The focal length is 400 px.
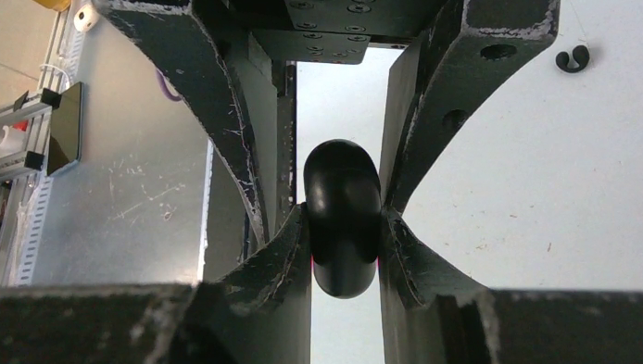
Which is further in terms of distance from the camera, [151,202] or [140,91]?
[140,91]

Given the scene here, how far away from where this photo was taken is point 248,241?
0.460 metres

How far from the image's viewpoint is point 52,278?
2.005 feet

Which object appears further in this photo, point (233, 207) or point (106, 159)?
point (106, 159)

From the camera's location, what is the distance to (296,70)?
49.8cm

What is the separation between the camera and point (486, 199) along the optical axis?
1.146ft

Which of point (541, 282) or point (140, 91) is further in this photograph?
point (140, 91)

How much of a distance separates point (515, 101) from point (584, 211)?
0.116 m

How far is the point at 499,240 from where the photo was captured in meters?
0.336

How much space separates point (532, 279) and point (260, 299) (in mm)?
315

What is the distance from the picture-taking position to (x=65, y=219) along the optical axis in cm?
63.6

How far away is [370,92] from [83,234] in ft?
1.533

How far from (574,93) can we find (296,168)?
0.952 ft

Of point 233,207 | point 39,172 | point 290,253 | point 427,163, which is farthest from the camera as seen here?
point 39,172

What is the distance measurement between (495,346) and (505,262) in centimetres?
32.7

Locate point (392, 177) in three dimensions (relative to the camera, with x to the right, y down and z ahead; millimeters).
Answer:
(25, -2, 139)

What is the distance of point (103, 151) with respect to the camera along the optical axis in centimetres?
63.9

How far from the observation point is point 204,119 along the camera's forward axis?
0.399 feet

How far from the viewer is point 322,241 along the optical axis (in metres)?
0.128

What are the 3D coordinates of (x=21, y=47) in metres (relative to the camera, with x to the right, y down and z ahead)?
(-0.960, -0.433, 1.328)

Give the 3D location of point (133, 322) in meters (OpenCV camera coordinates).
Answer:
(-0.015, 0.011, 0.034)

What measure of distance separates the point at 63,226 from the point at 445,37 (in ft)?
2.278

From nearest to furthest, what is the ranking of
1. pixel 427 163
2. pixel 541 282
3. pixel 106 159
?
pixel 427 163 < pixel 541 282 < pixel 106 159
